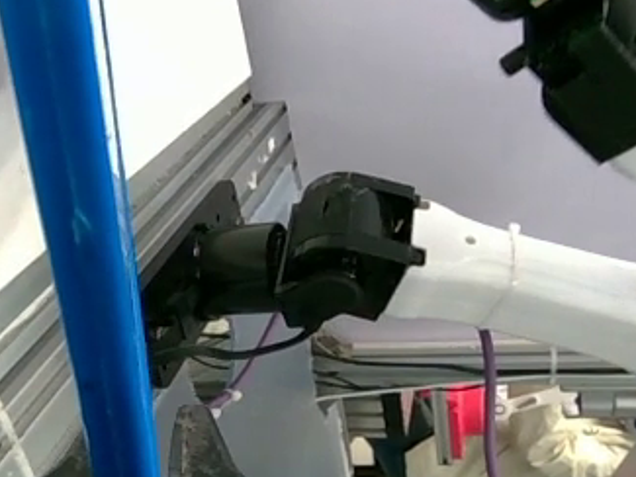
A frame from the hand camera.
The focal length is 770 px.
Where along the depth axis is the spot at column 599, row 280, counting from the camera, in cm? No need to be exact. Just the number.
50
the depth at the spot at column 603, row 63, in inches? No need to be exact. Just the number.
14
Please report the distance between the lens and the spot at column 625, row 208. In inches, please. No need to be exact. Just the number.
31
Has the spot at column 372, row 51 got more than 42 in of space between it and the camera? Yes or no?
No
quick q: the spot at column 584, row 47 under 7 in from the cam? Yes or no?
No
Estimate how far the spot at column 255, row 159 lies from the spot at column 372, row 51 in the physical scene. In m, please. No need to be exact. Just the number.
0.15
